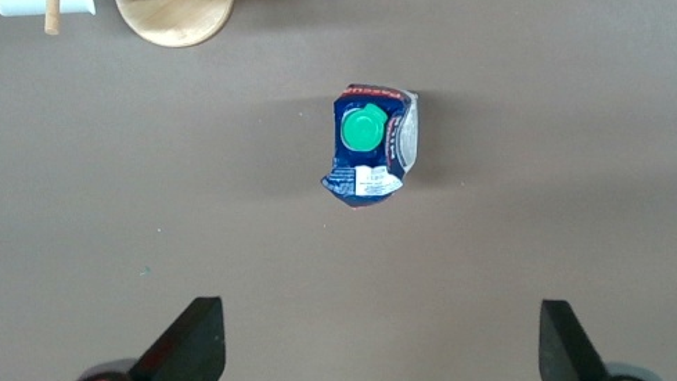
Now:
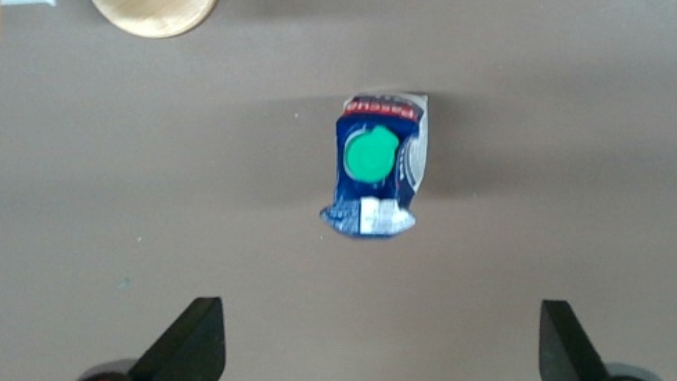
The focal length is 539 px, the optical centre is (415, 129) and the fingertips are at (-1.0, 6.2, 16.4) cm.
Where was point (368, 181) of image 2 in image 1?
[361, 150]
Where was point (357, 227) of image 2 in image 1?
[353, 191]
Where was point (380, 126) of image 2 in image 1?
[371, 104]
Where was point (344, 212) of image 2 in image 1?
[341, 178]
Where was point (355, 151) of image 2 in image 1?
[349, 125]
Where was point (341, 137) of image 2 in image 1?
[338, 115]
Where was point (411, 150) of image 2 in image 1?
[402, 135]
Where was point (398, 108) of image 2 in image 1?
[387, 91]
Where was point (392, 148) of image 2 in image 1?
[382, 122]
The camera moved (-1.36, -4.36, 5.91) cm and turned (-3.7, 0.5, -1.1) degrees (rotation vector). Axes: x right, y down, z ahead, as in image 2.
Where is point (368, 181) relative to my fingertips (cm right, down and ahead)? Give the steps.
In image 1: (361, 150)
Lens distortion: small
Without the rotation = (361, 150) rotated by (3.7, -0.5, 1.1) degrees = (356, 114)
Shift in y = 114 - 181 = -67 px
Pixels from centre = 114 - 129 = -15 px
Depth = (focal length × move down - pixels from centre × move ahead) / shift = (539 × (-4.36) - (-15) × 5.91) / (-67) = (-2350.04 - (-88.65)) / (-67) = -2261.39 / (-67) = 33.8 cm
Right of the camera = (x - centre x) × depth / focal length = (368 - 415) × 33.8 / 539 = -2.9 cm
Down from the camera = (y - centre y) × depth / focal length = (181 - 129) × 33.8 / 539 = 3.3 cm
From the fingertips = (right, down, depth) - fingertips = (-2.9, 3.3, 33.8) - (-1.0, 6.2, 16.4) = (-1.9, -2.9, 17.4) cm
Would closing now pinch that exact spot? no
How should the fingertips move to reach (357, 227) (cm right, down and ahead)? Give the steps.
In image 1: (353, 191)
Lens distortion: small
Without the rotation = (353, 191) rotated by (3.7, -0.5, 1.1) degrees = (348, 155)
Shift in y = 155 - 227 = -72 px
Pixels from centre = 155 - 129 = 26 px
Depth = (focal length × move down - pixels from centre × move ahead) / shift = (539 × (-4.36) - 26 × 5.91) / (-72) = (-2350.04 - 153.66) / (-72) = -2503.7 / (-72) = 34.8 cm
Right of the camera = (x - centre x) × depth / focal length = (357 - 415) × 34.8 / 539 = -3.7 cm
Down from the camera = (y - centre y) × depth / focal length = (227 - 129) × 34.8 / 539 = 6.3 cm
From the fingertips = (right, down, depth) - fingertips = (-3.7, 6.3, 34.8) - (-1.0, 6.2, 16.4) = (-2.7, 0.1, 18.4) cm
Would closing now pinch that exact spot? no
